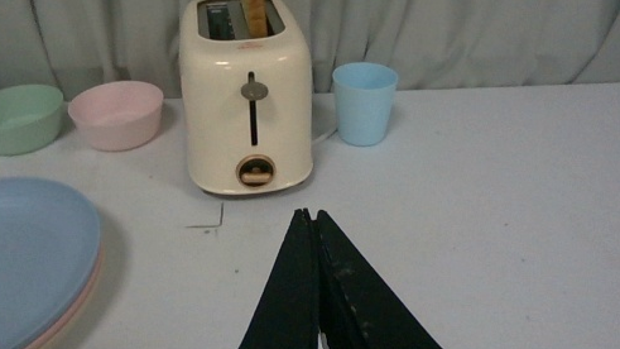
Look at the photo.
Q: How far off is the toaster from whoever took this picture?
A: 17.4 inches
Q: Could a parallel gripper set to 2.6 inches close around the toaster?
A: no
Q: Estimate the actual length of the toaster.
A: 7.4 inches
